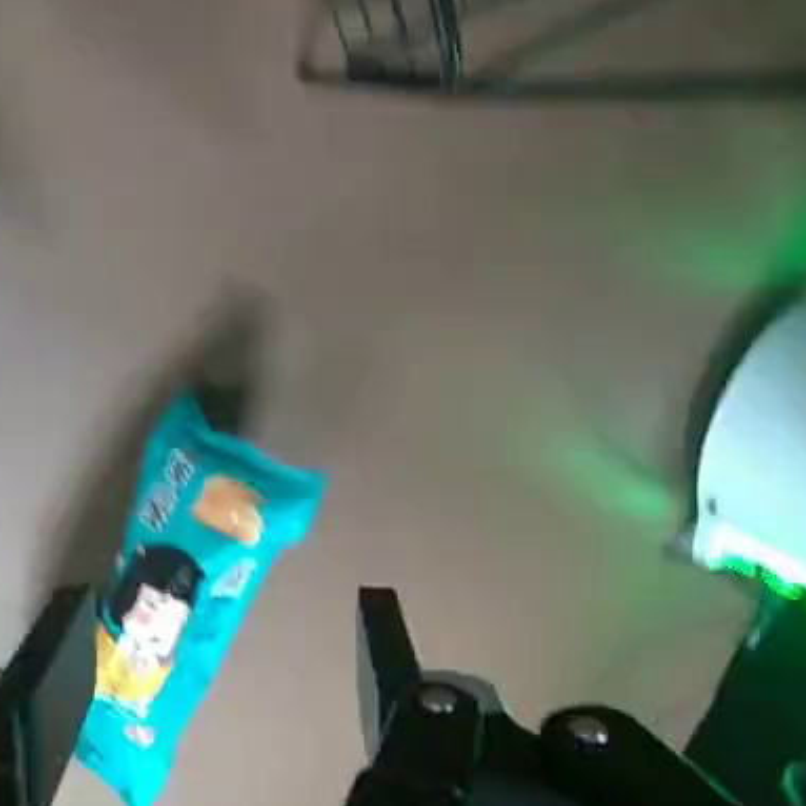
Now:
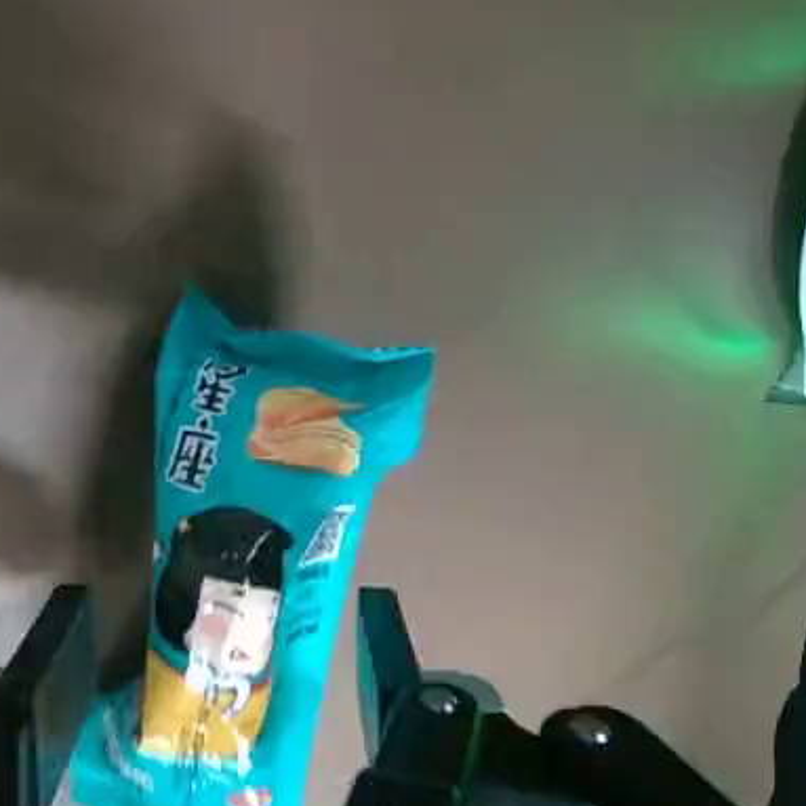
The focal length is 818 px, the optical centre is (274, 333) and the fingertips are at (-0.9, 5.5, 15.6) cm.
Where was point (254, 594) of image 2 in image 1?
[173, 603]
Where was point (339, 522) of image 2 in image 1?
[244, 572]
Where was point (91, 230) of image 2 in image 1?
[130, 342]
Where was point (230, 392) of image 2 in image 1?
[190, 471]
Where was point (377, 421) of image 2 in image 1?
[277, 514]
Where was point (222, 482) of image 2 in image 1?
[171, 527]
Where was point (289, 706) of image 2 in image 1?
[183, 680]
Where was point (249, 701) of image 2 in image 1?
[155, 670]
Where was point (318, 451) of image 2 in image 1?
[236, 523]
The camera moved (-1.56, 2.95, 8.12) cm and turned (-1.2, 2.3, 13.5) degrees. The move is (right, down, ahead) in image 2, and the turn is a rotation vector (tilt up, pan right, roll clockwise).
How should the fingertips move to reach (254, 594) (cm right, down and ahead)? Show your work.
Match in image 1: (173, 603)
Lens distortion: small
Corrected for the turn = (173, 603) rotated by (1.2, -2.3, -13.5) degrees = (204, 605)
Shift in x = 204 − 254 = -50 px
Pixels from centre = 204 − 274 = -70 px
Depth = (focal length × move right − pixels from centre × move ahead) ÷ shift = (818 × (-1.56) − (-70) × 8.12) ÷ (-50) = (-1276.08 − (-568.4)) ÷ (-50) = -707.68 ÷ (-50) = 14.2 cm
Right of the camera = (x − centre x) × depth ÷ focal length = (254 − 274) × 14.2 ÷ 818 = -0.3 cm
Down from the camera = (y − centre y) × depth ÷ focal length = (594 − 333) × 14.2 ÷ 818 = 4.5 cm
From the fingertips = (right, down, depth) − fingertips = (-0.3, 4.5, 14.2) − (-0.9, 5.5, 15.6) = (0.6, -1.0, -1.4) cm
Is that point where the fingertips would close? maybe
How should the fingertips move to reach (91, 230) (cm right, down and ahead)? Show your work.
Match in image 1: (130, 342)
Lens distortion: small
Corrected for the turn = (130, 342) rotated by (1.2, -2.3, -13.5) degrees = (100, 363)
Shift in y = 363 − 230 = 133 px
Pixels from centre = 363 − 333 = 30 px
Depth = (focal length × move down − pixels from centre × move ahead) ÷ shift = (818 × 2.95 − 30 × 8.12) ÷ 133 = (2413.1 − 243.6) ÷ 133 = 2169.5 ÷ 133 = 16.3 cm
Right of the camera = (x − centre x) × depth ÷ focal length = (91 − 274) × 16.3 ÷ 818 = -3.6 cm
Down from the camera = (y − centre y) × depth ÷ focal length = (230 − 333) × 16.3 ÷ 818 = -2.1 cm
From the fingertips = (right, down, depth) − fingertips = (-3.6, -2.1, 16.3) − (-0.9, 5.5, 15.6) = (-2.7, -7.6, 0.7) cm
Is that point where the fingertips would close? no
